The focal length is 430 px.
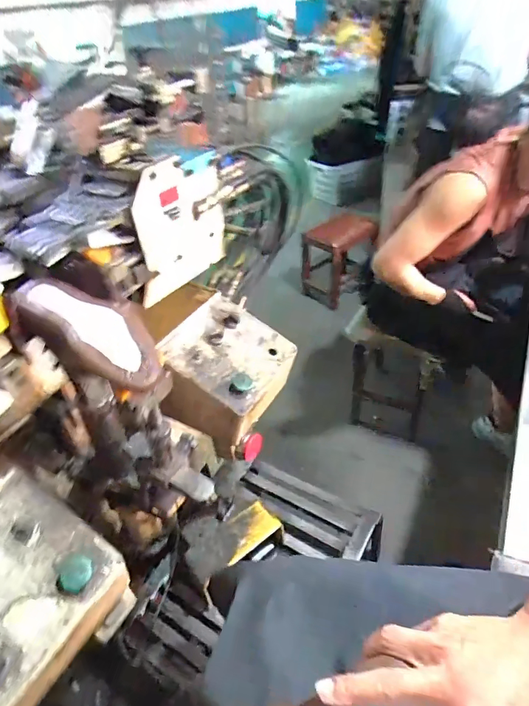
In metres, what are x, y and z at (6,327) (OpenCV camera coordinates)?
(-0.317, -0.032, 0.525)

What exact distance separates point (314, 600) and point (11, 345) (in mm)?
493

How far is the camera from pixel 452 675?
1.036 ft

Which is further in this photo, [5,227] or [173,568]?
[173,568]

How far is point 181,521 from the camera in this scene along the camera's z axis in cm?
110.5

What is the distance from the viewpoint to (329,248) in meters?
2.230

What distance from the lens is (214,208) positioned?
2.527ft

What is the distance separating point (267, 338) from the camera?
94.3 centimetres

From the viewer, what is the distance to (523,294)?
130.6cm

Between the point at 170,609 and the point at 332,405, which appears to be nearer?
the point at 170,609

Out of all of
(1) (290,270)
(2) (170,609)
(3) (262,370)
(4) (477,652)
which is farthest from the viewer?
(1) (290,270)

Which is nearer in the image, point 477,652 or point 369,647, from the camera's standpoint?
point 477,652

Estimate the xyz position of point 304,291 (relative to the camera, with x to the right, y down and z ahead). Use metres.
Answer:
(0.220, -0.338, 2.364)

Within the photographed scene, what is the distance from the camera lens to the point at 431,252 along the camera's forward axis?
1.064 m

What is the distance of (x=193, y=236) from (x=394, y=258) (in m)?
0.551

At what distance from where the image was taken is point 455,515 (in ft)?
5.099

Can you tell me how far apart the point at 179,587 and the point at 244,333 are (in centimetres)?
67.2

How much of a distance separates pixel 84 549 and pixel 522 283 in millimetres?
1328

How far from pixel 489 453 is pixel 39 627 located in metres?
1.508

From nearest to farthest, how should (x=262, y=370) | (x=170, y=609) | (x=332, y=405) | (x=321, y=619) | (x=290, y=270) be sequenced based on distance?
(x=321, y=619) → (x=262, y=370) → (x=170, y=609) → (x=332, y=405) → (x=290, y=270)

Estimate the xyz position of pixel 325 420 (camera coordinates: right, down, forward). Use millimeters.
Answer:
(284, 316, 2010)

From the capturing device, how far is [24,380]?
2.633 feet

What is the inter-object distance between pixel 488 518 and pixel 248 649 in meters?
1.337
